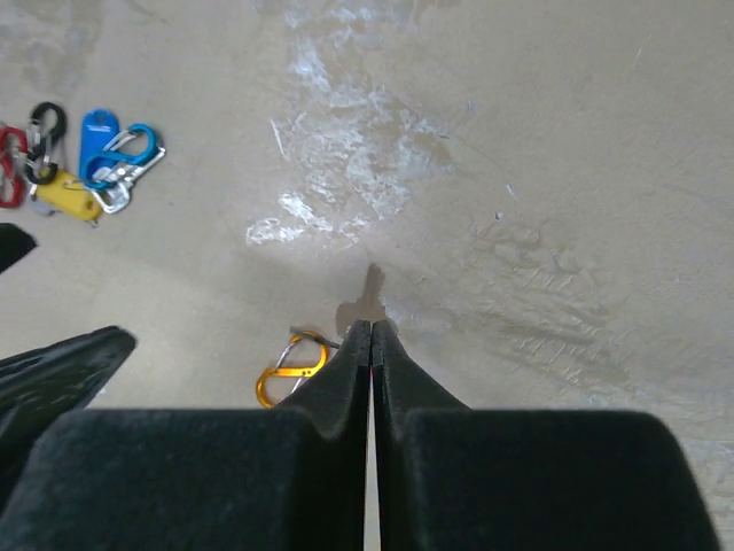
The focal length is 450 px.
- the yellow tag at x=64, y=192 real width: 2.2 cm
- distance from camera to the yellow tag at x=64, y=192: 27.2 cm
